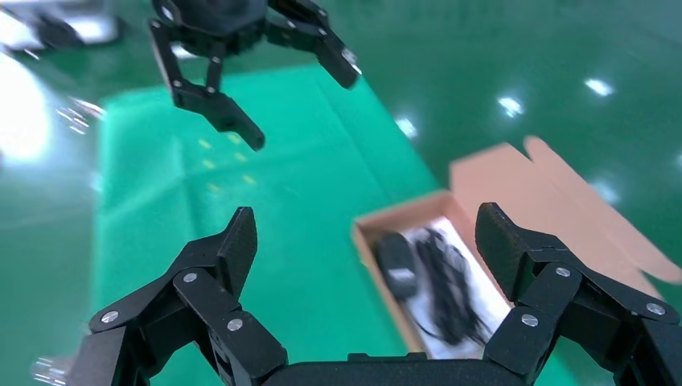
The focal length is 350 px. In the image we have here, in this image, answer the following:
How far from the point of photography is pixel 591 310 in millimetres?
92

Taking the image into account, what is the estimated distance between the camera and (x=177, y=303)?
96 millimetres

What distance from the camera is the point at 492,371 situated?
6.7 centimetres

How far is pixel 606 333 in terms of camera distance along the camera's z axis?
0.299 ft

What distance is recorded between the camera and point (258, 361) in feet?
0.233

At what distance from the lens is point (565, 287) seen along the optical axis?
9.1cm

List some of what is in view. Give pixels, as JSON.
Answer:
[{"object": "mouse", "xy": [396, 256]}, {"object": "cable", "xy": [449, 282]}]
